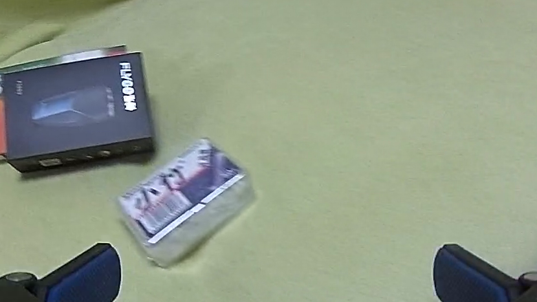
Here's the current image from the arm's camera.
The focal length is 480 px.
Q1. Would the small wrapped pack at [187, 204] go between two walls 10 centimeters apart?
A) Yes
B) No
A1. A) Yes

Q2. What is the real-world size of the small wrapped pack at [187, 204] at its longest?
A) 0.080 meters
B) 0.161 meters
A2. A) 0.080 meters

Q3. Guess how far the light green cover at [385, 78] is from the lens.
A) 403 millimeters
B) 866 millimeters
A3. A) 403 millimeters

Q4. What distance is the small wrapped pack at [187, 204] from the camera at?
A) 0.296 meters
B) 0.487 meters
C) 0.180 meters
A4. A) 0.296 meters

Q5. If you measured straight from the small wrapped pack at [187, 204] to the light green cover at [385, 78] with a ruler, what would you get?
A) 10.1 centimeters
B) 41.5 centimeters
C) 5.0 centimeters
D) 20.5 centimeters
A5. D) 20.5 centimeters

